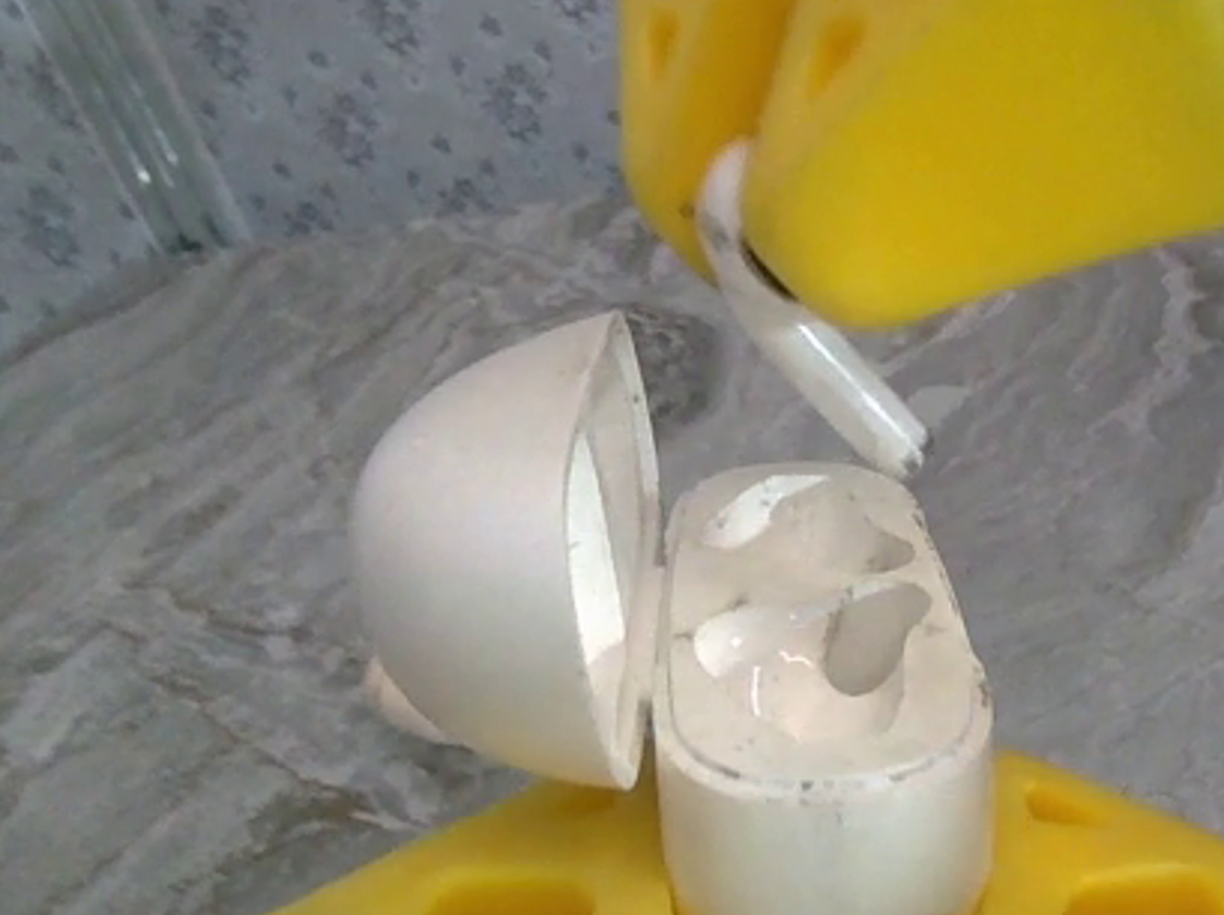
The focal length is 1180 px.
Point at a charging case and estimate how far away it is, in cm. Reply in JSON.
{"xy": [821, 790], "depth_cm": 5.7}
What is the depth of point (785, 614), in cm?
6.8
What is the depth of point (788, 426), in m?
0.41
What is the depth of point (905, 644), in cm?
6.7
